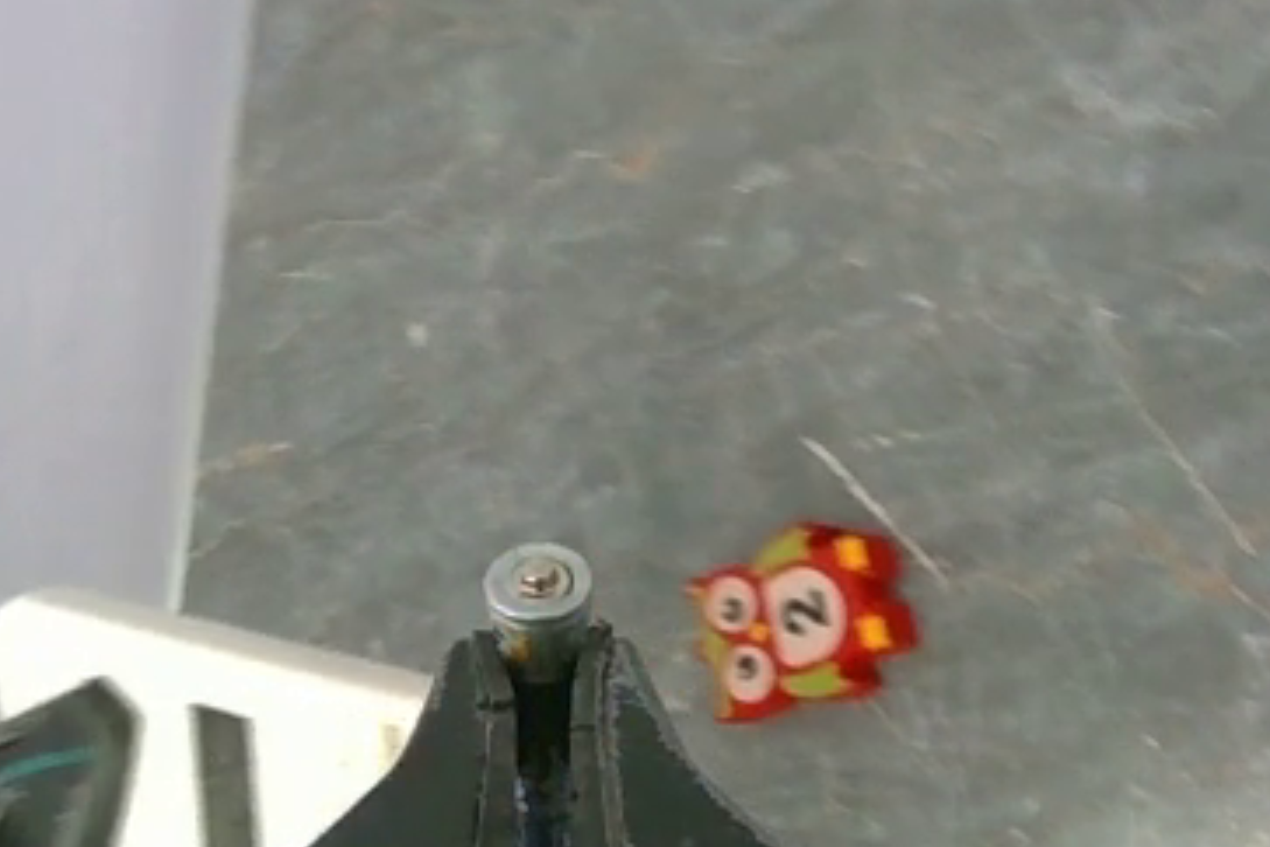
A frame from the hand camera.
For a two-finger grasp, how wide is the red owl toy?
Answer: Looks like 6.6 cm.
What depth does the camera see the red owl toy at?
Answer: The red owl toy sits about 46.6 cm away.
